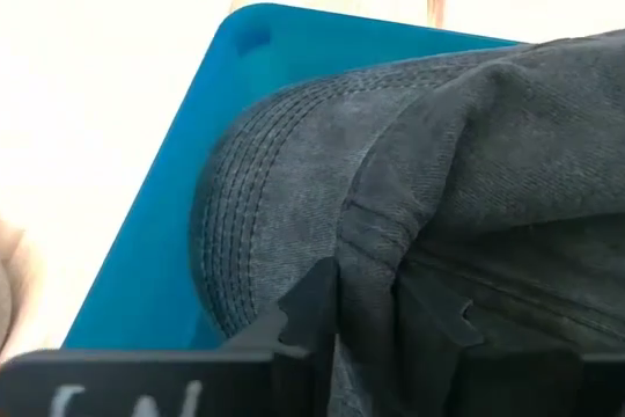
**Facing the camera, which way do I nudge the stitched brim at [262, 196] so it gets nearer the grey hat at [369, 238], my left or right?**
left

**To keep the grey hat at [369, 238] from colliding with the stitched brim at [262, 196], which sideways direction in the image should it not be moved, right or left?**
left

